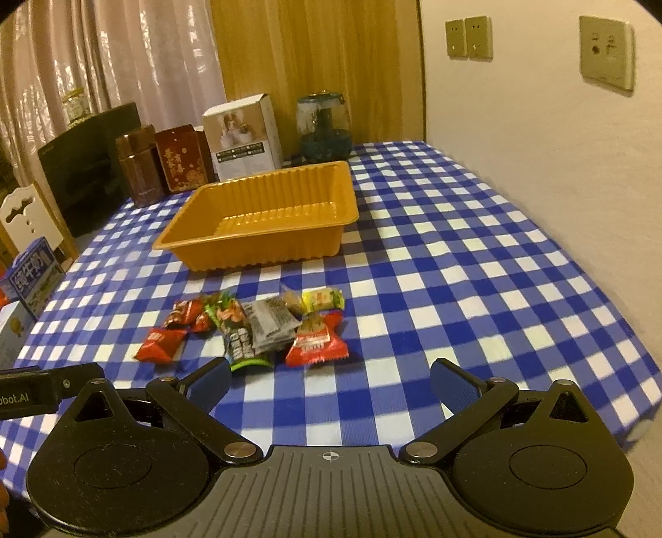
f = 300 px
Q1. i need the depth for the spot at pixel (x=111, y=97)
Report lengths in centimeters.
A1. 110.2

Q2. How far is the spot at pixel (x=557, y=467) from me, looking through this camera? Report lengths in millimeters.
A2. 42

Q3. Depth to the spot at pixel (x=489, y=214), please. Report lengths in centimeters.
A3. 43.8

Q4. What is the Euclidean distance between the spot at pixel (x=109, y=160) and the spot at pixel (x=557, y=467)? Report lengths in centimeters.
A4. 107.6

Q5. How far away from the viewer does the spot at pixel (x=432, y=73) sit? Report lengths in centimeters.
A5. 59.9

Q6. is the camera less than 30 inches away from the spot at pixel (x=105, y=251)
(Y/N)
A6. Y.

